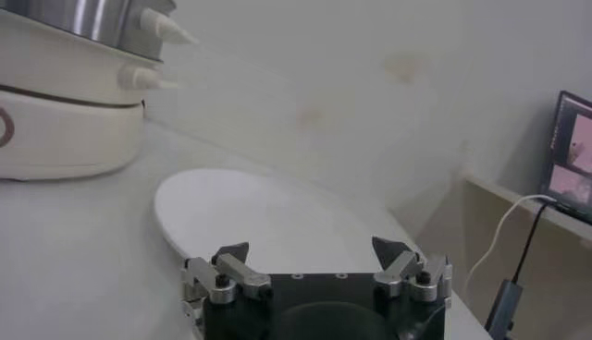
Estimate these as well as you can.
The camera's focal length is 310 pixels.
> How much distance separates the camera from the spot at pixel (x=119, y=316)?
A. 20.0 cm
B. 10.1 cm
A
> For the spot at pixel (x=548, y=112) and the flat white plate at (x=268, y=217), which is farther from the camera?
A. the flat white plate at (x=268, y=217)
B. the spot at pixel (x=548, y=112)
B
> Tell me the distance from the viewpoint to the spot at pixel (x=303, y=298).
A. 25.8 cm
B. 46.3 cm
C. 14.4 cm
C
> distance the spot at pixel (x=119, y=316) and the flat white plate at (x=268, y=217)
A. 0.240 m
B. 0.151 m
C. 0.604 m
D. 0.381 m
A
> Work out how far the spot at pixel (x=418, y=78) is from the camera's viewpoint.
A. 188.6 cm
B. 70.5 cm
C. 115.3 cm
B
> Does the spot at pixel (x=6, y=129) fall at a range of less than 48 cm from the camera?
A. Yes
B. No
A
